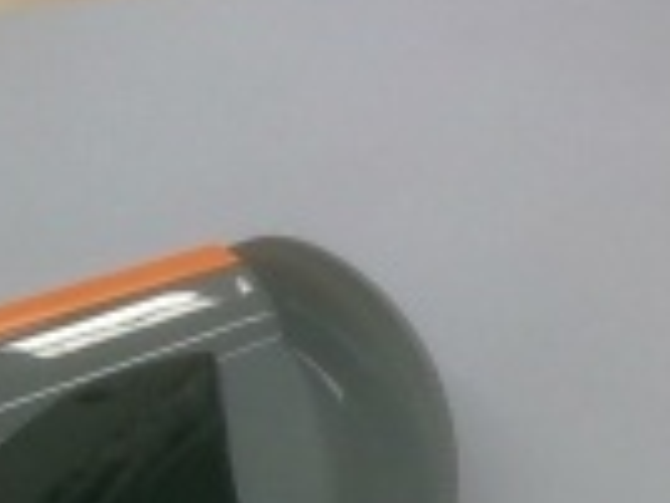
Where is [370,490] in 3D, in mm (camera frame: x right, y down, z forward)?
(7, 45, 207)

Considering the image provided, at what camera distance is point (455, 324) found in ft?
0.839

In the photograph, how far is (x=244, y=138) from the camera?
32.7 cm

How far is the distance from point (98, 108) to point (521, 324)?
14.8cm

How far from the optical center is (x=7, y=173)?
0.310m

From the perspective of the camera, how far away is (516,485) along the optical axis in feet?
0.697

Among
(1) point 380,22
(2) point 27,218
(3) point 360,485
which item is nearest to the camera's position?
(3) point 360,485

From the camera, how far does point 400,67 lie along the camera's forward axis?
1.198 feet

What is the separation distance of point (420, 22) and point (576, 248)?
5.59 inches

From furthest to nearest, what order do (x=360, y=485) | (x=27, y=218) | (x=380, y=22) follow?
(x=380, y=22), (x=27, y=218), (x=360, y=485)

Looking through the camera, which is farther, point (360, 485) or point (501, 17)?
point (501, 17)

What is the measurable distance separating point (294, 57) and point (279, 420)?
170mm

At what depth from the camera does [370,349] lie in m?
0.227

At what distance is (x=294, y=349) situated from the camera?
24.4 centimetres

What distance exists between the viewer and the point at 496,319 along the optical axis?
0.258 m

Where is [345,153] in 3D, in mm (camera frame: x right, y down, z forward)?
(4, -27, 321)

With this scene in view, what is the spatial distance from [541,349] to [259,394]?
2.49 inches

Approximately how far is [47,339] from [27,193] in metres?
0.067

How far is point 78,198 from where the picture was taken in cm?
30.0

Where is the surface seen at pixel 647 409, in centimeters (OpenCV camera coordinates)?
(6.7, 3.4, 22.9)

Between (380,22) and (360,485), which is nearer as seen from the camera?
(360,485)

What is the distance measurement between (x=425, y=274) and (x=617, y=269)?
0.160 ft
